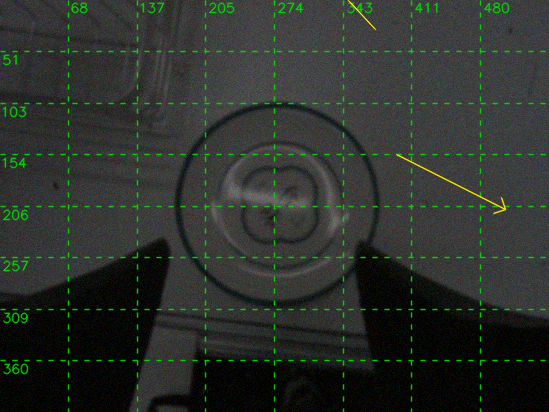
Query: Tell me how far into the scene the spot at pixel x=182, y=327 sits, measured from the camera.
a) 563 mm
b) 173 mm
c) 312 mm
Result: c)
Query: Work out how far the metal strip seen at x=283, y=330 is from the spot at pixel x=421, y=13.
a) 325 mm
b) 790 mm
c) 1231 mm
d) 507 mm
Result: a)
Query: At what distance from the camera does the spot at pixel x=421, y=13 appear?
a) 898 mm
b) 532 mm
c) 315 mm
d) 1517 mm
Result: c)
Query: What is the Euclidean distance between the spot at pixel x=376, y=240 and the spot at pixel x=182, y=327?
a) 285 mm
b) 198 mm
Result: b)
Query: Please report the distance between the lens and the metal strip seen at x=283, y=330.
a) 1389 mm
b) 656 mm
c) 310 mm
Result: c)
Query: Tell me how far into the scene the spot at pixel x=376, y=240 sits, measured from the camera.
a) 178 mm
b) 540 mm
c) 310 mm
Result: c)
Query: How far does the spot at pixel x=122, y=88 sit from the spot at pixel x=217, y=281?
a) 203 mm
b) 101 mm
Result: a)
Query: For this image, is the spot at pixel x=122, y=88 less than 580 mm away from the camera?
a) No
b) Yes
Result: b)
